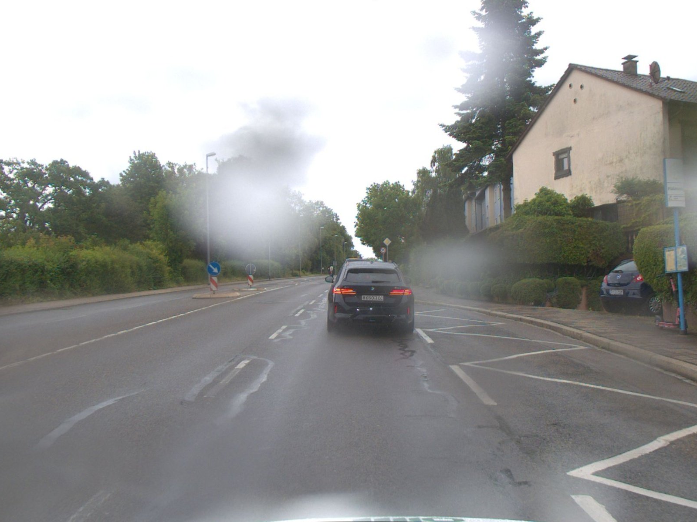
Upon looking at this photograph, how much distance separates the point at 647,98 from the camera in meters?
26.4

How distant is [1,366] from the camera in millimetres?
10241

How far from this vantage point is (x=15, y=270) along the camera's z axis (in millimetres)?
28471

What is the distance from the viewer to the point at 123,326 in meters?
16.4

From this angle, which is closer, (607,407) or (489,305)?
(607,407)

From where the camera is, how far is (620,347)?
1227 cm

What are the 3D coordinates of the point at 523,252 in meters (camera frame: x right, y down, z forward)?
(6.05, -0.26, 24.09)

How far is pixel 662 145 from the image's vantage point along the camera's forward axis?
84.2 feet

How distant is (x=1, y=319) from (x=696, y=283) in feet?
65.0

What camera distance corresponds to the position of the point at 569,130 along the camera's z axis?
30.6 meters

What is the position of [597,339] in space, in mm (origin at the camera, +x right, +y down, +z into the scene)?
(4848, 1455, 13550)

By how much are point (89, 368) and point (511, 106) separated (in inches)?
1423

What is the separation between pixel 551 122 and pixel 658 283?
1787cm

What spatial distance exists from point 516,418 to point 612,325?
9.14 meters

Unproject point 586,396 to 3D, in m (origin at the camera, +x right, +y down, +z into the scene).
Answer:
(2.73, 1.49, 8.01)

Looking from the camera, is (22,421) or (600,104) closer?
(22,421)

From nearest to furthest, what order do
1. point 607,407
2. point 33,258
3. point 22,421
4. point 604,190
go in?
point 22,421 < point 607,407 < point 604,190 < point 33,258

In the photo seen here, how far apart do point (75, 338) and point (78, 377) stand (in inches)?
202

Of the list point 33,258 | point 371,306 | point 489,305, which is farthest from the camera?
point 33,258

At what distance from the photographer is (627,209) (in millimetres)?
24278

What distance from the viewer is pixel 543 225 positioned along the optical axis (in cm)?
2405

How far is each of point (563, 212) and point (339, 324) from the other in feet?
47.1

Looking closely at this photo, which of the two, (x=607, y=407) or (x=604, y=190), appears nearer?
(x=607, y=407)
